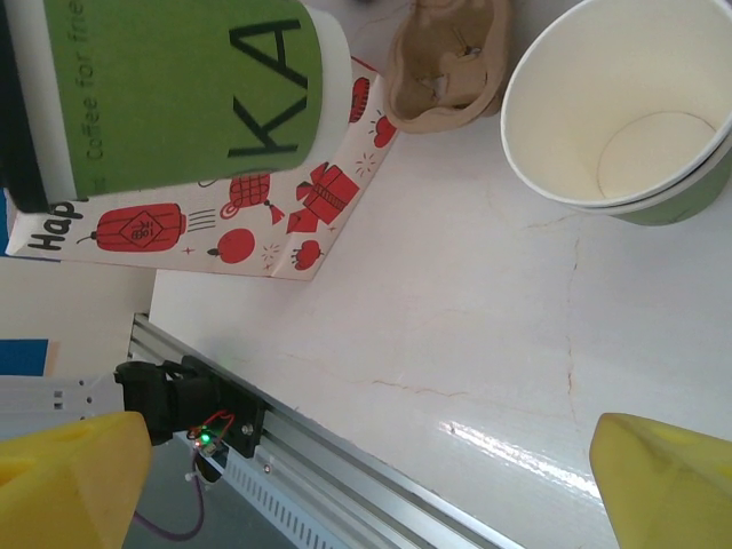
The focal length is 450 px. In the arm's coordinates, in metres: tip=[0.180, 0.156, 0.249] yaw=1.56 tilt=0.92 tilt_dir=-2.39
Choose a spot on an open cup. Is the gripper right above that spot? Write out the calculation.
Open cup: at (618, 114)
Spot straight below the gripper: (633, 374)
Offset right in the picture ≈ 0.011 m, after correcting for the viewing angle (in raw pixels, the point is left of the landing spot)
Offset up in the picture ≈ 0.146 m
Picture right, in the arm's axes = (cos(yaw), sin(yaw)) = (cos(1.56), sin(1.56)) = (0.011, 1.000)
Picture up, in the arm's axes = (-sin(yaw), cos(yaw)) = (-1.000, 0.011)
Move = offset right × picture right + offset up × picture up = 0.011 × (0.011, 1.000) + 0.146 × (-1.000, 0.011) = (-0.146, 0.013) m
Goal = tip + move = (0.180, 0.156) + (-0.146, 0.013) = (0.034, 0.169) m
Length of the move = √((-0.146)² + 0.013²) = 0.147 m
Lined up (within 0.02 m)? 0.147 ≥ 0.02, so no
